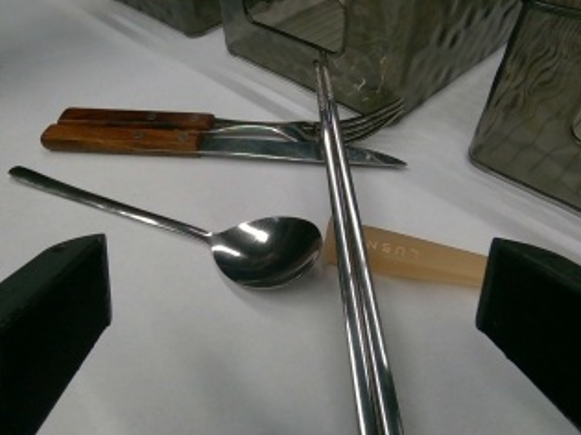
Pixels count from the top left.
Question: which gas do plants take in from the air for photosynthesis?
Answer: carbon dioxide

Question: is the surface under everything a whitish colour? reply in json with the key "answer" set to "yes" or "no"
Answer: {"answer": "yes"}

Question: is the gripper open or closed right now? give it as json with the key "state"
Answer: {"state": "open"}

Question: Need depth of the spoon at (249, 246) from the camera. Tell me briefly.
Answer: Roughly 158 mm.

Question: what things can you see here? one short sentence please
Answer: there's a spoon, a pair of metal chopsticks, a knife and fork with wooden handles, a tan lettered strip and some smoky see-through containers.

